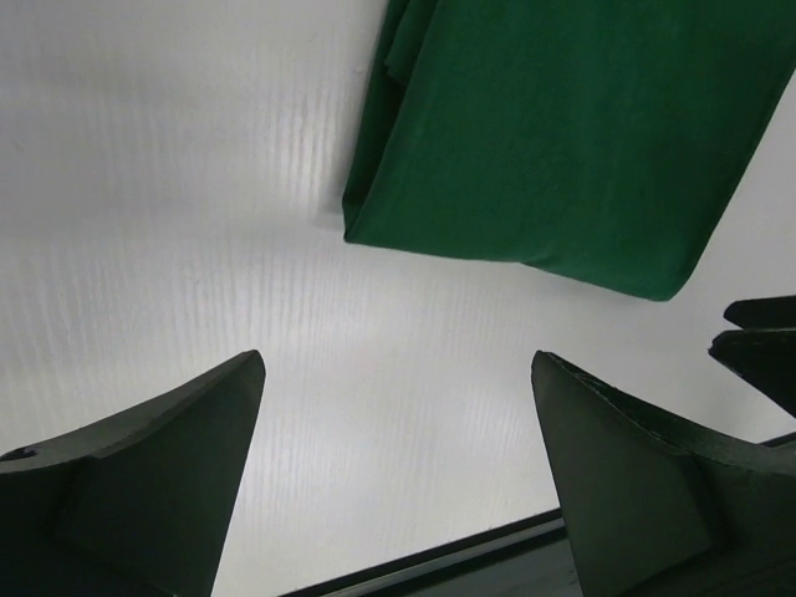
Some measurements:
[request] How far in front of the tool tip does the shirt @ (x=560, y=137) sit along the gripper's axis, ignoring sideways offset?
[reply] 11 cm
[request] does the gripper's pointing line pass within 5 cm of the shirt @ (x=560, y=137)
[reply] No
